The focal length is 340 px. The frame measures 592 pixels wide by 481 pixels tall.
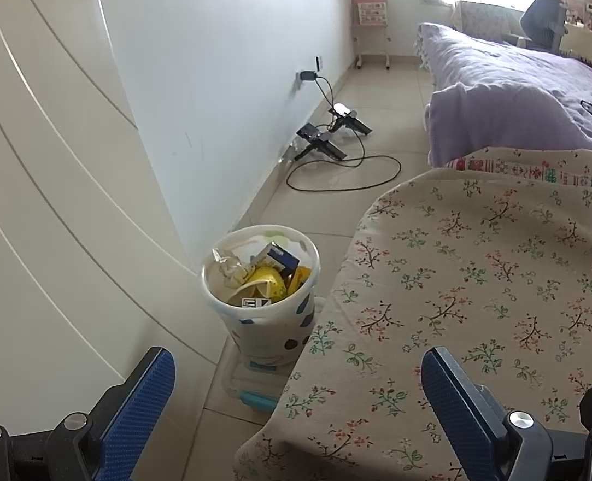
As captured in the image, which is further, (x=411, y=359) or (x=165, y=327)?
(x=165, y=327)

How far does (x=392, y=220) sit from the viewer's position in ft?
1.767

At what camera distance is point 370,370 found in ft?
1.147

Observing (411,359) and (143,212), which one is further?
(143,212)

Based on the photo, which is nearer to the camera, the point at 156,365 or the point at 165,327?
the point at 156,365

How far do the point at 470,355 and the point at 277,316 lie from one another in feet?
0.880

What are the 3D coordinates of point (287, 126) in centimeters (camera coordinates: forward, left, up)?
(137.5, 3.6, 48.6)

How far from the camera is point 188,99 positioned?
72.3 centimetres

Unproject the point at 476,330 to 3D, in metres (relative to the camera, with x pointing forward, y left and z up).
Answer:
(0.363, -0.224, -0.110)

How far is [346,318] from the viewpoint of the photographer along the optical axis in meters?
0.408

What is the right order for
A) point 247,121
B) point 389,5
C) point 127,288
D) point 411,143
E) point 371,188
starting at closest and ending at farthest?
1. point 127,288
2. point 247,121
3. point 371,188
4. point 411,143
5. point 389,5

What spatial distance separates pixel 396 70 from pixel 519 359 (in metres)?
2.976

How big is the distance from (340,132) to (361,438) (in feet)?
5.120

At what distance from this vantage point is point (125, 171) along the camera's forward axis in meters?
0.439

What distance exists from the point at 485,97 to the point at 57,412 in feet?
2.451

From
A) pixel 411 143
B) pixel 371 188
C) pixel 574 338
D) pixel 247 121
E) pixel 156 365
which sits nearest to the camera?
pixel 156 365

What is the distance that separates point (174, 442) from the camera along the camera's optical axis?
0.526 meters

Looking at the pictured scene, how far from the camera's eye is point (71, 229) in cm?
34.1

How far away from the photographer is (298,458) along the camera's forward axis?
1.042 feet

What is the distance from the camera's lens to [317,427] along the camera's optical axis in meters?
0.307

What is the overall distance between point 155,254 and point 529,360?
56.6cm

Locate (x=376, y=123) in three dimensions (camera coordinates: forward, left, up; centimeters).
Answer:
(170.5, -43.3, 63.4)

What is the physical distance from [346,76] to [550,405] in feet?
9.185
